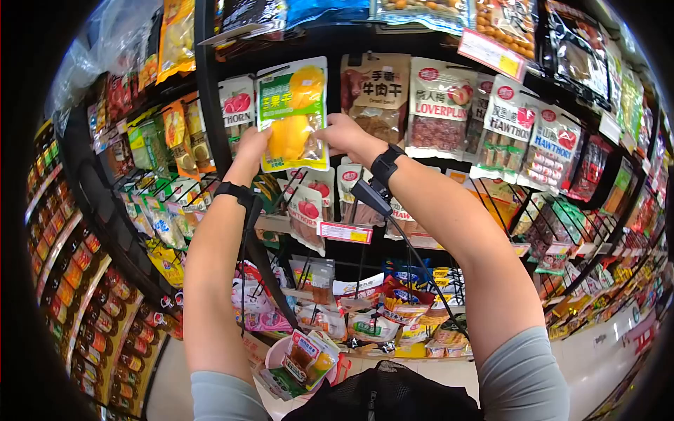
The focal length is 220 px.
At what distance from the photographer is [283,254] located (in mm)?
991

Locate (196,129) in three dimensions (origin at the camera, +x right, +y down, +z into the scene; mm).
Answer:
(-444, -234, 455)

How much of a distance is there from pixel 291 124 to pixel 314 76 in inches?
4.52

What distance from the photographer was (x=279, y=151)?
0.46 metres

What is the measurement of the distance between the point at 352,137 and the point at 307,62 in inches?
8.86

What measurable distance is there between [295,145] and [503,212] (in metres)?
0.82

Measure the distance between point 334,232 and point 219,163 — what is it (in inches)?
10.54

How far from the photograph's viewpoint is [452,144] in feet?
1.52

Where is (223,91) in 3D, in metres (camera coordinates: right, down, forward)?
(-0.328, -0.305, 0.407)

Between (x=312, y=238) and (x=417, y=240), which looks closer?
(x=417, y=240)

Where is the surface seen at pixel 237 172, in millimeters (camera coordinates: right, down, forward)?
(-201, -68, 329)

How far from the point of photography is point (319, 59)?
36.2 centimetres

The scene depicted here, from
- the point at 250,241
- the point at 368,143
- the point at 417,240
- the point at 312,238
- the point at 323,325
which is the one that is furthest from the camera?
the point at 323,325

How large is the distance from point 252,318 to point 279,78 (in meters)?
1.42

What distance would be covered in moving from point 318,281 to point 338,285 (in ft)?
0.38

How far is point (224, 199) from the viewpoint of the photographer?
291 mm

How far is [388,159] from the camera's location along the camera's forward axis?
295 mm

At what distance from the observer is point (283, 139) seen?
0.44 metres

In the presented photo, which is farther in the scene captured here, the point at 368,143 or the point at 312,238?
the point at 312,238

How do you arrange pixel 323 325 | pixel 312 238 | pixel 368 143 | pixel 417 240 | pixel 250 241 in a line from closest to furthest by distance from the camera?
pixel 368 143
pixel 417 240
pixel 250 241
pixel 312 238
pixel 323 325

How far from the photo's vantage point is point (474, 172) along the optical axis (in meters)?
0.43

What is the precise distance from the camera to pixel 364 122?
0.49 meters
